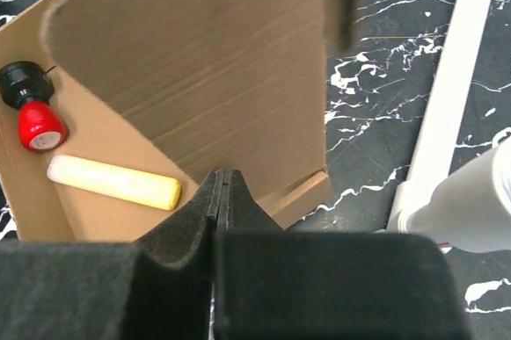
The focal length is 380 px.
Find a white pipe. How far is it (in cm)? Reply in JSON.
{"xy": [433, 151], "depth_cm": 26.7}
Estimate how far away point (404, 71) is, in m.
0.32
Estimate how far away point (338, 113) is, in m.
0.31
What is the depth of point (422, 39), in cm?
32.8
